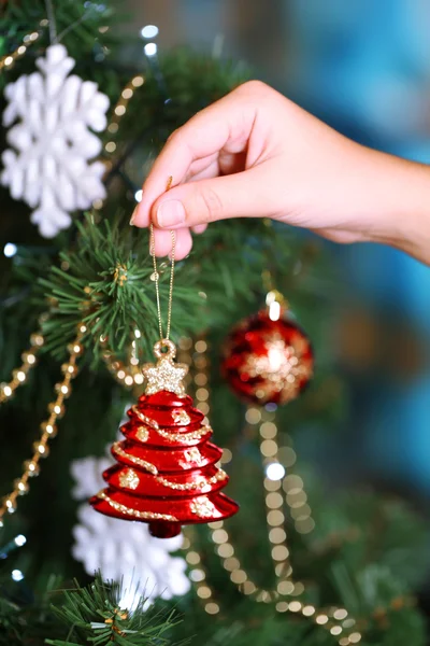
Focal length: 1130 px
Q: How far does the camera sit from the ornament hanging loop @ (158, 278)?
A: ~0.57 metres
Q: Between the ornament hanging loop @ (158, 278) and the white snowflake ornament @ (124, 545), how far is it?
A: ~0.14 metres
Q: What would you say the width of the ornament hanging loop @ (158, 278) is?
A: ~0.01 metres
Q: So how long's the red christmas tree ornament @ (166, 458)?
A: ~0.09 metres
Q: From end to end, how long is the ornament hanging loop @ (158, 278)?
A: ~0.09 metres
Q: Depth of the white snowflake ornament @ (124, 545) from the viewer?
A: ~0.60 metres
